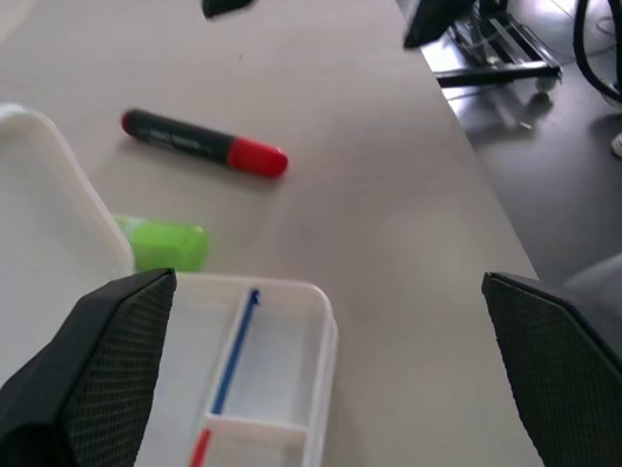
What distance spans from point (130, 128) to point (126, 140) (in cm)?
2.1

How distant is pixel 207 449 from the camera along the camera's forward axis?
0.531ft

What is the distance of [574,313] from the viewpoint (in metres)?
0.072

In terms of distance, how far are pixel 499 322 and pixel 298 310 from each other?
0.371 feet

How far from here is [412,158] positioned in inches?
11.39

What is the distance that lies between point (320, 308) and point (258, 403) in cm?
4.6

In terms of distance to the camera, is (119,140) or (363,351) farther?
(119,140)

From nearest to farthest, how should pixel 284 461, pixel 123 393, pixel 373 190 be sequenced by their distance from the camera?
pixel 123 393, pixel 284 461, pixel 373 190

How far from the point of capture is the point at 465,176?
27.4 cm

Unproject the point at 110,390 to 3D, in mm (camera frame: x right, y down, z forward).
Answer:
(-29, 23, 66)

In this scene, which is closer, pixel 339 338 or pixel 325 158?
pixel 339 338

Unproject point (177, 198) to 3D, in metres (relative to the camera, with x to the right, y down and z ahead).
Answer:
(-0.081, -0.021, 0.280)

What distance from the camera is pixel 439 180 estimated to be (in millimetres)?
273

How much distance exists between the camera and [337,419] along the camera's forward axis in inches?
6.64

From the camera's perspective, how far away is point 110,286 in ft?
0.268

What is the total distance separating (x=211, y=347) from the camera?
0.630 ft

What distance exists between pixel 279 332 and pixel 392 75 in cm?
25.2

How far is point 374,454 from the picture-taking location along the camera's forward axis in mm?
160

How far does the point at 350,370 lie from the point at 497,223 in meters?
0.119

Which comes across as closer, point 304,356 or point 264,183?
point 304,356

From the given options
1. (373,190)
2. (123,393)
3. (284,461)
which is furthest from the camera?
(373,190)

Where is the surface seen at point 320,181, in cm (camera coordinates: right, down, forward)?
(0.6, -3.1, 27.9)

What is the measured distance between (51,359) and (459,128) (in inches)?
11.62
